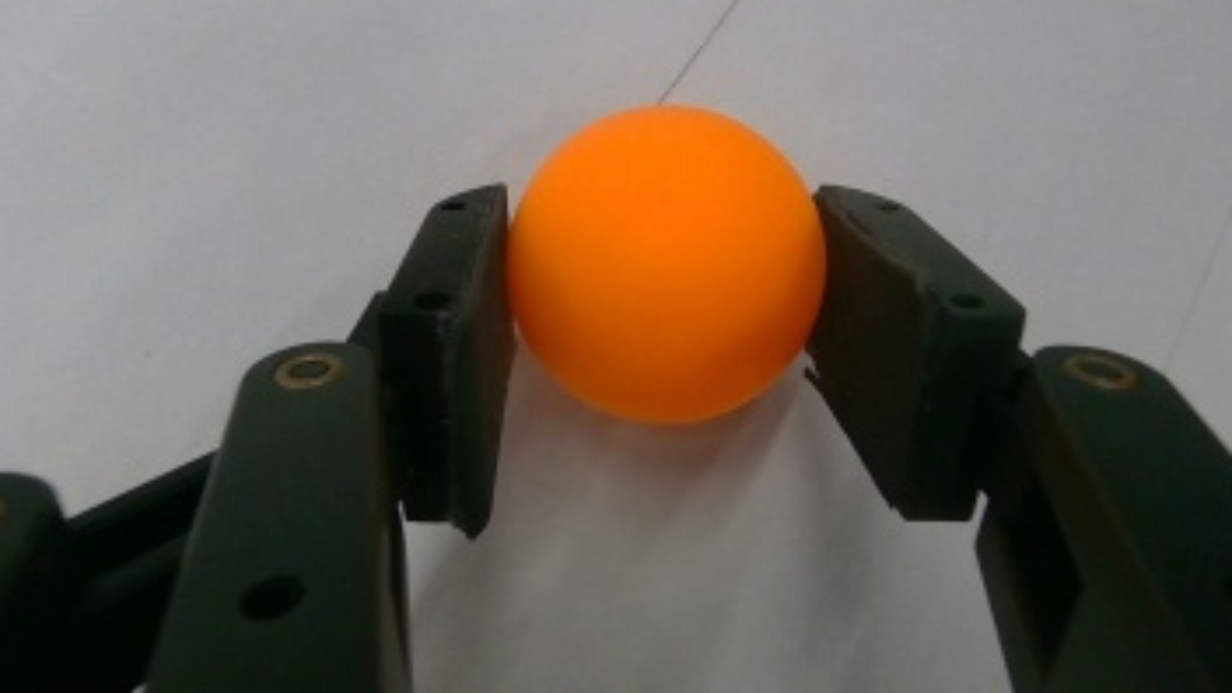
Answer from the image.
Could you tell me whether the orange ball would fit into a gap 8.1 centimeters wide? -> Yes.
